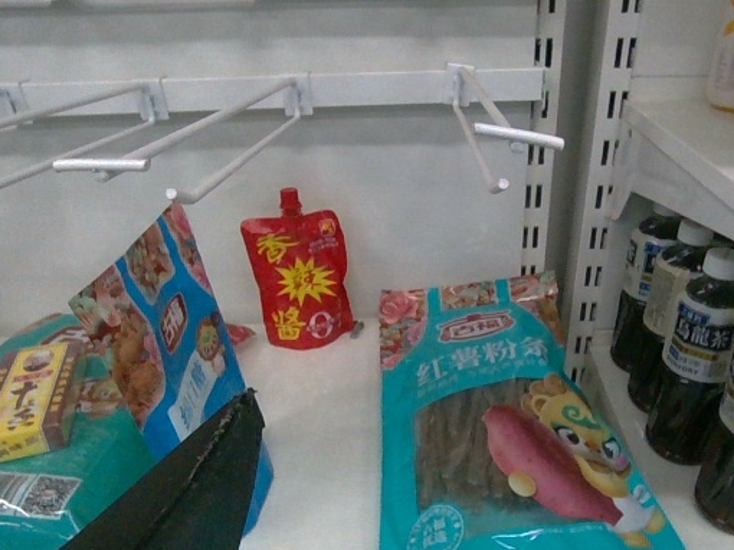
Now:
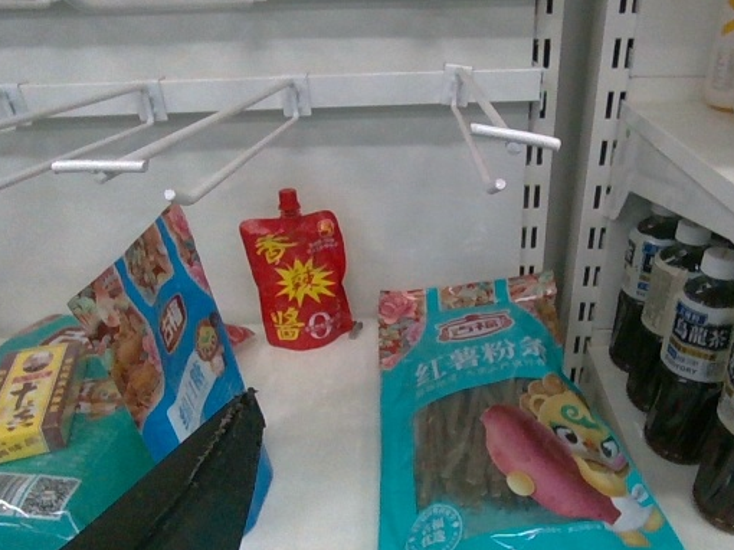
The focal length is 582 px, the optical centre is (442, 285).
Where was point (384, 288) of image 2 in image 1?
[386, 288]
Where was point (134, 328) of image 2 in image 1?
[135, 328]
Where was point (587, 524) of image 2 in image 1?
[589, 525]
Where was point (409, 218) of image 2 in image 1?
[410, 217]
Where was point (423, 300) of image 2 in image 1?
[425, 299]
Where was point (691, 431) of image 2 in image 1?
[693, 431]
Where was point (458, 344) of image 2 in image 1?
[459, 344]
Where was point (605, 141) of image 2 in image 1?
[607, 141]
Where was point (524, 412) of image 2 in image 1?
[526, 412]
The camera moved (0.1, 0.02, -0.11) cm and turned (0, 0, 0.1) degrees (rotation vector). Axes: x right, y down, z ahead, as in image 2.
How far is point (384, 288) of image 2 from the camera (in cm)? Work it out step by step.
Same point in image 1: (386, 288)
Lens distortion: small
Corrected for the turn = (386, 288) rotated by (0, 0, -0.1) degrees = (386, 288)
Disparity in x = 386 - 384 = 2 px, too small to triangulate
Depth by eye ≈ 67.1 cm
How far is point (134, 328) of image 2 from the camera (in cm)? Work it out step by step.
Same point in image 1: (135, 328)
Lens distortion: small
Corrected for the turn = (135, 328) rotated by (0, 0, -0.1) degrees = (135, 329)
Disparity in x = 135 - 134 = 1 px, too small to triangulate
Depth by eye ≈ 32.8 cm
